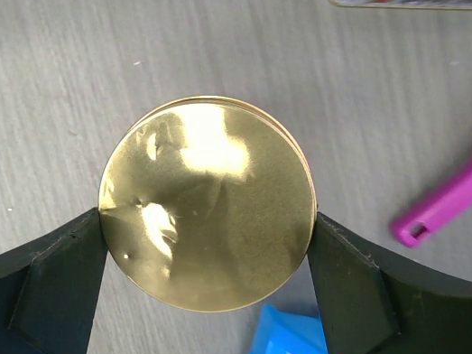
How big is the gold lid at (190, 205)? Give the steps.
True span ≈ 7.9 cm
Endpoints: (100, 217), (313, 190)
Span in pixels = √((313 - 100)² + (217 - 190)²) = 215 px
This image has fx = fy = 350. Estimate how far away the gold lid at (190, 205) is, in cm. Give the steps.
Depth = focal length · true span / span in pixels = 350 · 7.9 / 215 = 12.9 cm
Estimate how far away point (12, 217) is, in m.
0.261
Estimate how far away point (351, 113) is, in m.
0.290
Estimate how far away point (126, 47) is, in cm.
26.2
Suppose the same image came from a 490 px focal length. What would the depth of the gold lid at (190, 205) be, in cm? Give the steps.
Depth = focal length · true span / span in pixels = 490 · 7.9 / 215 = 18.0 cm
